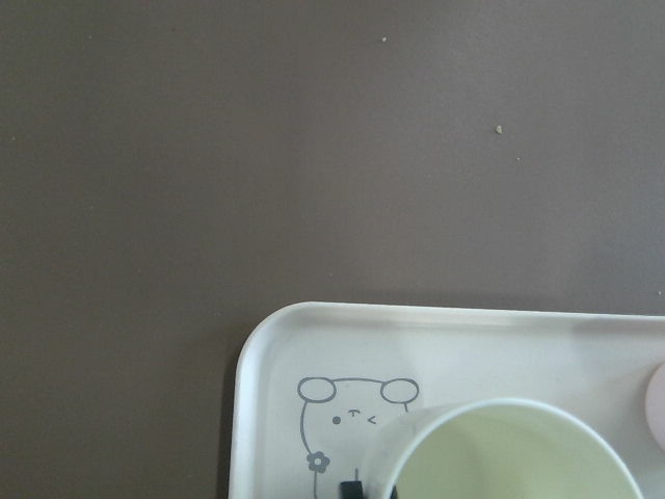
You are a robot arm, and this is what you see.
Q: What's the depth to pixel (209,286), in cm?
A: 23.4 cm
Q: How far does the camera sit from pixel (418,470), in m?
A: 0.225 m
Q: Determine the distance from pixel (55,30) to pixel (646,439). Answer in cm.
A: 36.9 cm
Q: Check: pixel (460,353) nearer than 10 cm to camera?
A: no
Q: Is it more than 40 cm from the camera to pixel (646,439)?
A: no
